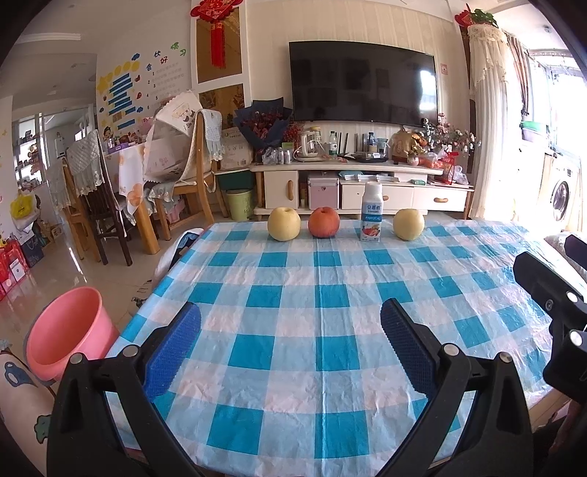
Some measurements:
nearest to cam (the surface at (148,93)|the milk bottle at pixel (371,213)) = milk bottle at pixel (371,213)
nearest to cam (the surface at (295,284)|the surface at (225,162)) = surface at (295,284)
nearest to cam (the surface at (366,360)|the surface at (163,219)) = surface at (366,360)
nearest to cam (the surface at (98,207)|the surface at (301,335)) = surface at (301,335)
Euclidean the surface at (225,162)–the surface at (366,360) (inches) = 69
